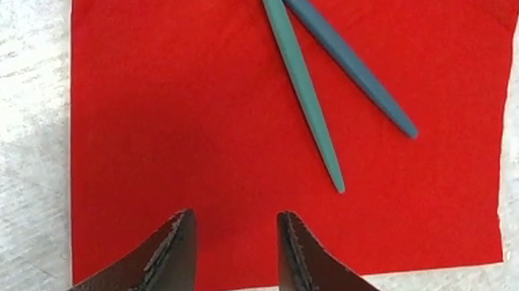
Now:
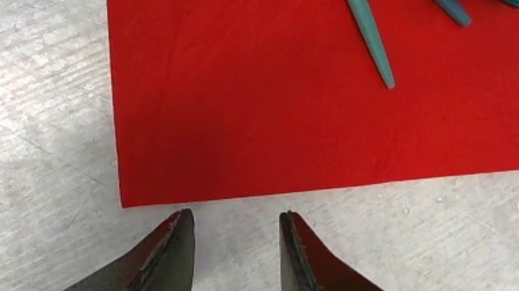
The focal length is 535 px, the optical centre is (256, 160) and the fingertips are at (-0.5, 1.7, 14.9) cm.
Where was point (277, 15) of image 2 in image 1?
[235, 124]
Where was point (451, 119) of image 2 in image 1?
[394, 219]
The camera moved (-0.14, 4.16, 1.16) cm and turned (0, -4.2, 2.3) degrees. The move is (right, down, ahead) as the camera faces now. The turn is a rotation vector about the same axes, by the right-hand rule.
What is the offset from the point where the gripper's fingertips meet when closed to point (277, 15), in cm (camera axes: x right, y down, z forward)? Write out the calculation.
Match in image 1: (235, 124)
Lens distortion: small
Corrected for the turn = (235, 124) rotated by (0, 4.2, -2.3) degrees = (273, 124)
Disparity in y = 124 − 15 = 109 px
Pixels from centre = 124 − 160 = -36 px
Depth = (focal length × move down − pixels from centre × move ahead) / disparity = (535 × 4.16 − (-36) × 1.16) / 109 = (2225.6 − (-41.76)) / 109 = 2267.36 / 109 = 20.8 cm
Right of the camera = (x − centre x) × depth / focal length = (277 − 256) × 20.8 / 535 = 0.8 cm
Down from the camera = (y − centre y) × depth / focal length = (15 − 160) × 20.8 / 535 = -5.6 cm
Offset = (right, down, depth) − fingertips = (0.8, -5.6, 20.8) − (-0.5, 1.7, 14.9) = (1.3, -7.3, 5.9) cm
Between the fingers? no
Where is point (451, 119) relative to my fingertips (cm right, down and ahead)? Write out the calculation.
Match in image 1: (394, 219)
Lens distortion: small
Corrected for the turn = (394, 219) rotated by (0, 4.2, -2.3) degrees = (439, 214)
Disparity in y = 214 − 119 = 95 px
Pixels from centre = 214 − 160 = 54 px
Depth = (focal length × move down − pixels from centre × move ahead) / disparity = (535 × 4.16 − 54 × 1.16) / 95 = (2225.6 − 62.64) / 95 = 2162.96 / 95 = 22.8 cm
Right of the camera = (x − centre x) × depth / focal length = (451 − 256) × 22.8 / 535 = 8.3 cm
Down from the camera = (y − centre y) × depth / focal length = (119 − 160) × 22.8 / 535 = -1.7 cm
Offset = (right, down, depth) − fingertips = (8.3, -1.7, 22.8) − (-0.5, 1.7, 14.9) = (8.8, -3.4, 7.9) cm
Between the fingers? no
